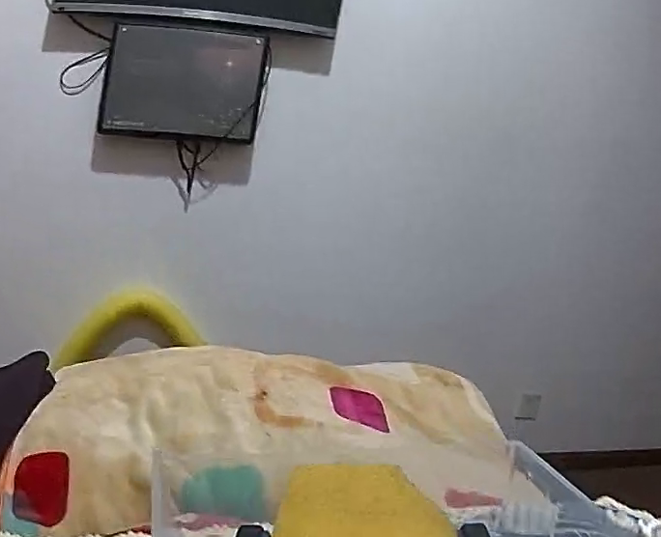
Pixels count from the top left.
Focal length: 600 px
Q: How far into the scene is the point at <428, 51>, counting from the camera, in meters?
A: 1.620 meters from the camera.
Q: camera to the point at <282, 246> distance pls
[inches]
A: The point at <282, 246> sits about 63.7 inches away.
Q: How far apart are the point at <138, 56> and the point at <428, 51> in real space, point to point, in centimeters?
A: Around 78.7 centimeters, point to point.
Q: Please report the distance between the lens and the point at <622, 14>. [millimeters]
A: I'd estimate 1755 millimeters.
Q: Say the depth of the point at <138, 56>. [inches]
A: It's about 53.6 inches away.
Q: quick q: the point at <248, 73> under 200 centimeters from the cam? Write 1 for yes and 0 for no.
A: 1
